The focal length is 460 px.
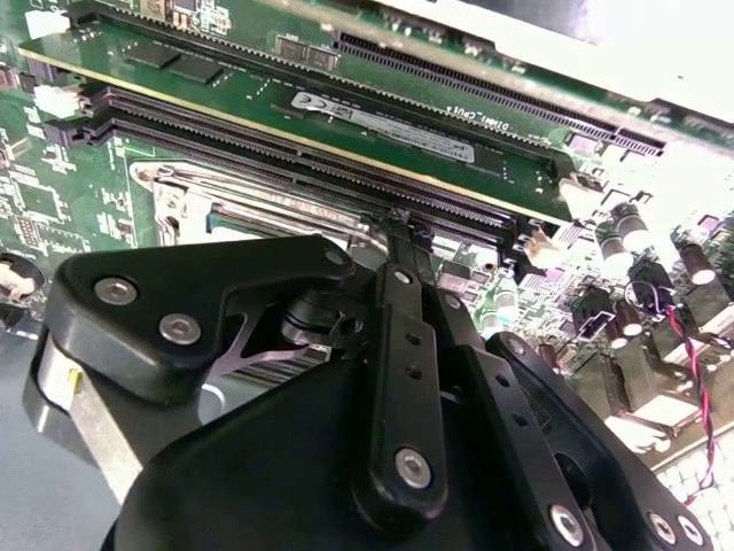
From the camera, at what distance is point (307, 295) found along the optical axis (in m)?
0.105

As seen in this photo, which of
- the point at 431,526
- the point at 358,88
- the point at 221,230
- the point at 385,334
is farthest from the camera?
the point at 221,230

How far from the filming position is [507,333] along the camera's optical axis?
0.395ft

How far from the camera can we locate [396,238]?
5.61 inches

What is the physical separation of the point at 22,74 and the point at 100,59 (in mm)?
56

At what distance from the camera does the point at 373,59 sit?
0.112 meters

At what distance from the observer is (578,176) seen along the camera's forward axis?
13.1 centimetres

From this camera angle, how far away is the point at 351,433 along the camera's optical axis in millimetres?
72

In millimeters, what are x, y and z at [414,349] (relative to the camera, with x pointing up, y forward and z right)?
(-14, 87, 9)

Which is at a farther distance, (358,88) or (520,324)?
(520,324)

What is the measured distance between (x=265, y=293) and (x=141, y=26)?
8.5 centimetres

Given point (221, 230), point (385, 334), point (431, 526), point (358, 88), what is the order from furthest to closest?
point (221, 230) → point (358, 88) → point (385, 334) → point (431, 526)

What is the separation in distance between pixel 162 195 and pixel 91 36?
55mm

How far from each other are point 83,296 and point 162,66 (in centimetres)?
6.8

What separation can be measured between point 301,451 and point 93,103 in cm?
12.0

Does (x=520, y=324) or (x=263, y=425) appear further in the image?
(x=520, y=324)

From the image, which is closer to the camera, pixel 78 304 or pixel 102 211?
pixel 78 304

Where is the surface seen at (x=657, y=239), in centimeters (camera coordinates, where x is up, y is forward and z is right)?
(1.1, 14.3, 9.3)

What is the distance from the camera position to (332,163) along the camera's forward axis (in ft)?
0.462

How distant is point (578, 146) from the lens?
126 mm

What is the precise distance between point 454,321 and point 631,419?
9.8cm

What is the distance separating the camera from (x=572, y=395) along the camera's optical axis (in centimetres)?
10.5

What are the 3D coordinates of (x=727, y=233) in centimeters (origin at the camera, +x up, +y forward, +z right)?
(1.2, 13.7, 11.1)
